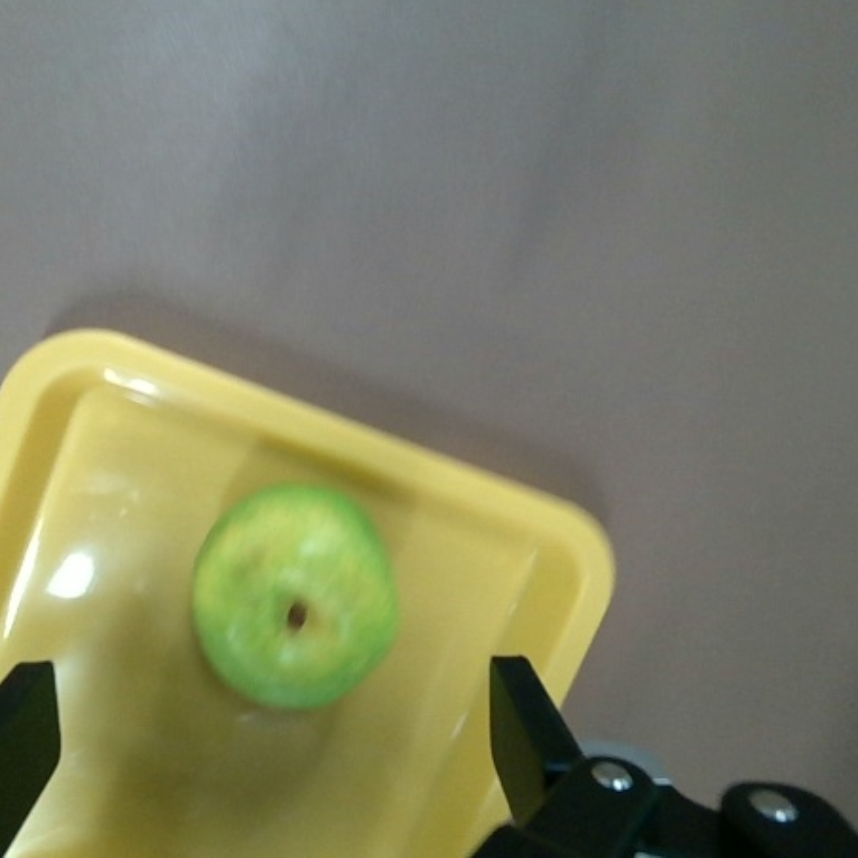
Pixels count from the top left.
Would you need to subtract from the apple's x-coordinate to reach the centre's x?
No.
Would the left arm have the shorter reach to the apple, if arms stood at the photo's left and right edges?
Yes.
